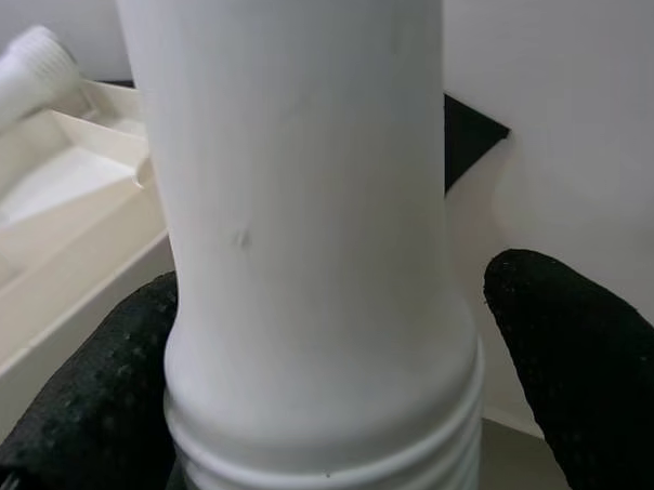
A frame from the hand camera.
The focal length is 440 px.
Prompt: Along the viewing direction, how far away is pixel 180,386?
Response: 7 cm, roughly.

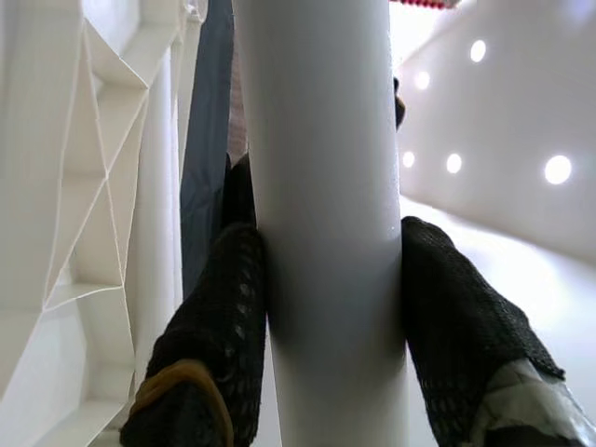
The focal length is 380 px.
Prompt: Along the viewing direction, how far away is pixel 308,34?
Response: 7 cm, roughly.

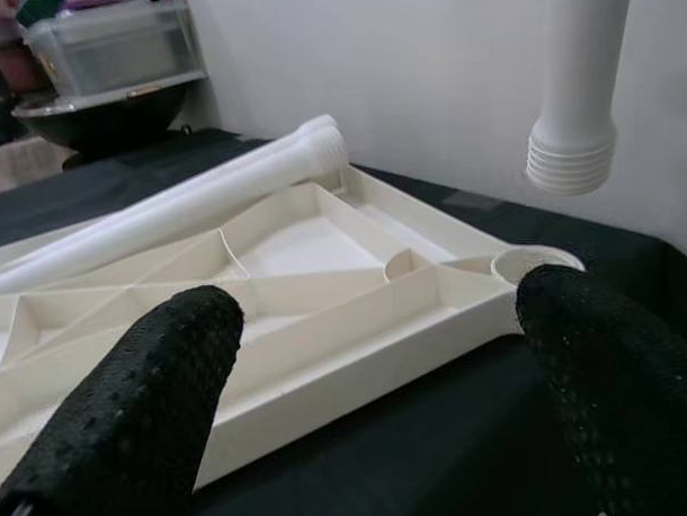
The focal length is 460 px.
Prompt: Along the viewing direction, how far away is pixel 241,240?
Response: 41 cm, roughly.

